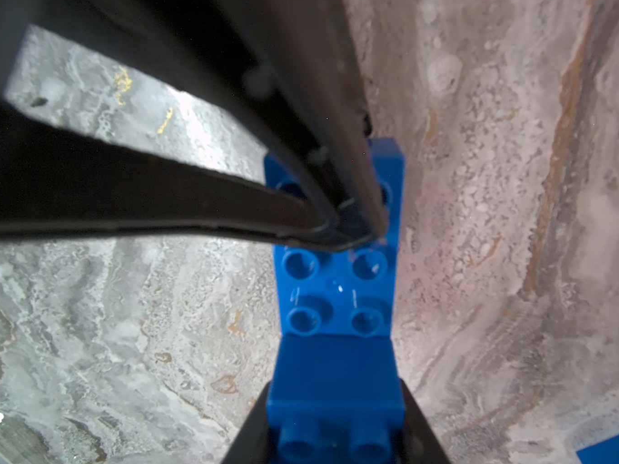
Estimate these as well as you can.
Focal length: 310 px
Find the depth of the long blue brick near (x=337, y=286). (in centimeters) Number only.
8.1
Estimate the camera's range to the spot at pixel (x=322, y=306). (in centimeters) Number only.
8.4
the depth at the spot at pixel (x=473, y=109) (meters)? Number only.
0.092
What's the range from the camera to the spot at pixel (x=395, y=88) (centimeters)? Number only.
9.2
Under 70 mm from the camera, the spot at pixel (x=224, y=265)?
no
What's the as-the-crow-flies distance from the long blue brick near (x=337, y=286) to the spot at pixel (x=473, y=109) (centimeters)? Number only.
6.7
